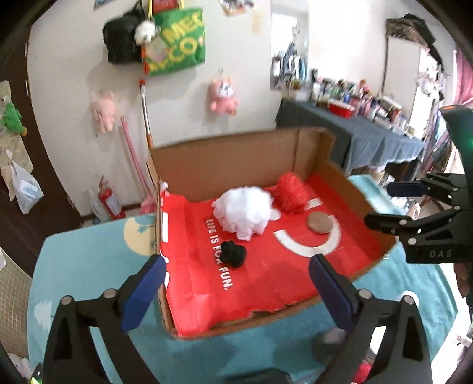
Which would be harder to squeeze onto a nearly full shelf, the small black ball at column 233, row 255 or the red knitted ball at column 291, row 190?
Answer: the red knitted ball
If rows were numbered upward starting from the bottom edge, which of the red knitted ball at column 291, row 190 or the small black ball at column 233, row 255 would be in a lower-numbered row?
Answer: the small black ball
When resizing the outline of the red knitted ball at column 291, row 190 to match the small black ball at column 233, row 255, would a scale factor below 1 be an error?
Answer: no
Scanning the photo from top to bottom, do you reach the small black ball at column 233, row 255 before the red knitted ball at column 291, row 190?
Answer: no
